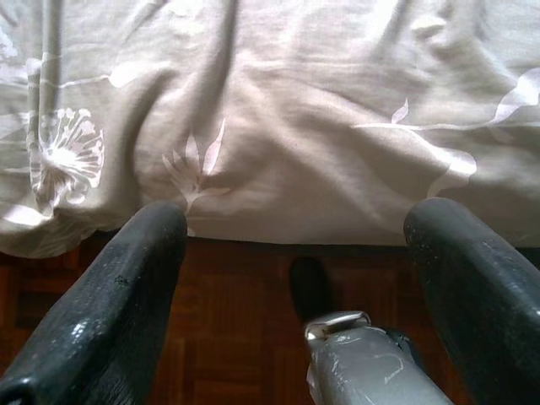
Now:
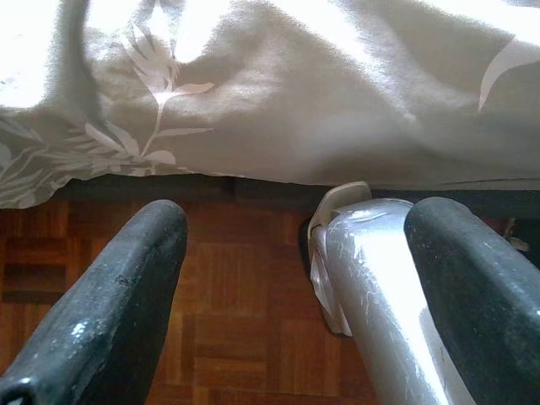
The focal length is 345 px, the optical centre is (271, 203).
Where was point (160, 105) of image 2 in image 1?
[189, 203]
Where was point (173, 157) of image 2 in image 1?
[193, 232]
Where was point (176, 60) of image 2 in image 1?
[203, 173]
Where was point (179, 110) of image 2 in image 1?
[203, 207]
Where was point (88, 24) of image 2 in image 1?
[139, 147]
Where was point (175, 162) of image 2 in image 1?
[194, 235]
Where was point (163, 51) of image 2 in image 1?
[193, 167]
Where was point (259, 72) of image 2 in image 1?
[265, 183]
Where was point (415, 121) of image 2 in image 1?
[381, 218]
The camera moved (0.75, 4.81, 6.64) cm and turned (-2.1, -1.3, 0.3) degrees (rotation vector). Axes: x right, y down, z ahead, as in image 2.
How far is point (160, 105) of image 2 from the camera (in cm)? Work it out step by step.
Same point in image 1: (189, 203)
Lens distortion: small
Corrected for the turn = (189, 203) rotated by (2.1, 1.3, -0.3) degrees = (197, 191)
Parallax in y = 191 - 105 = 86 px
Pixels from centre = 191 - 203 = -12 px
Depth = (focal length × move down - pixels from centre × move ahead) / parallax = (345 × 4.81 - (-12) × 6.64) / 86 = (1659.45 - (-79.68)) / 86 = 1739.13 / 86 = 20.2 cm
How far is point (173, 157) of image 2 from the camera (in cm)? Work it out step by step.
Same point in image 1: (193, 232)
Lens distortion: small
Corrected for the turn = (193, 232) rotated by (2.1, 1.3, -0.3) degrees = (201, 220)
Parallax in y = 220 - 157 = 63 px
Pixels from centre = 220 - 203 = 17 px
Depth = (focal length × move down - pixels from centre × move ahead) / parallax = (345 × 4.81 - 17 × 6.64) / 63 = (1659.45 - 112.88) / 63 = 1546.57 / 63 = 24.5 cm
